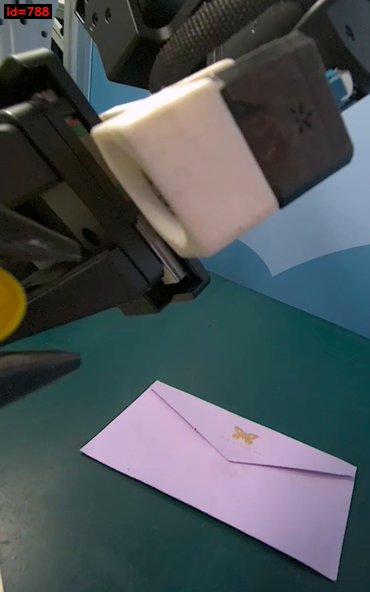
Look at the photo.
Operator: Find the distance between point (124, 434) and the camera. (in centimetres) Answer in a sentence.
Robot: It's 35.7 cm away.
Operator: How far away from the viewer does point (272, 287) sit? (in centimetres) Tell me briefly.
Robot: Around 65.0 cm.
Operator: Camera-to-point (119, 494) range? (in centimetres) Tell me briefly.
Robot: Close to 30.9 cm.
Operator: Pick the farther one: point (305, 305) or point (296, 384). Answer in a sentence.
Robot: Point (305, 305) is the more distant one.
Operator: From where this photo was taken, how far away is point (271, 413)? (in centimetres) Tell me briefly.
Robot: About 40.1 cm from the camera.
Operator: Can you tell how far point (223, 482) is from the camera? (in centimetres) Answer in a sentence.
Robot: The depth is 32.3 cm.
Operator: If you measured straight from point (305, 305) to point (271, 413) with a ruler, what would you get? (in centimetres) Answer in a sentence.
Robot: The distance is about 27.4 cm.
